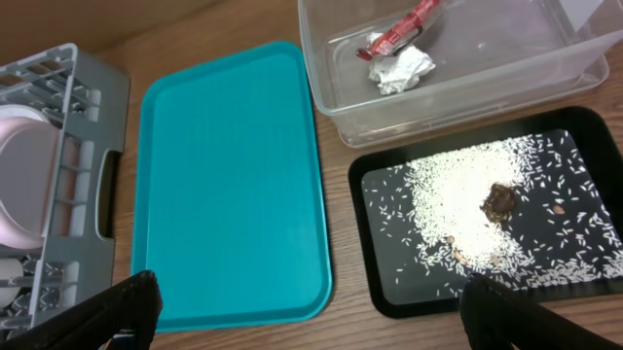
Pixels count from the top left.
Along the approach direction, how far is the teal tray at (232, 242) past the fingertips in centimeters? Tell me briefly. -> 29.3 cm more.
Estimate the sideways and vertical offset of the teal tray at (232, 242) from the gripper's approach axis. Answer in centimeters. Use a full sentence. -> Move the gripper 11.0 cm to the left and 20.3 cm down.
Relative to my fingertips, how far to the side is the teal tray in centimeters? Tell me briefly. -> Probably 11.0 cm to the left.
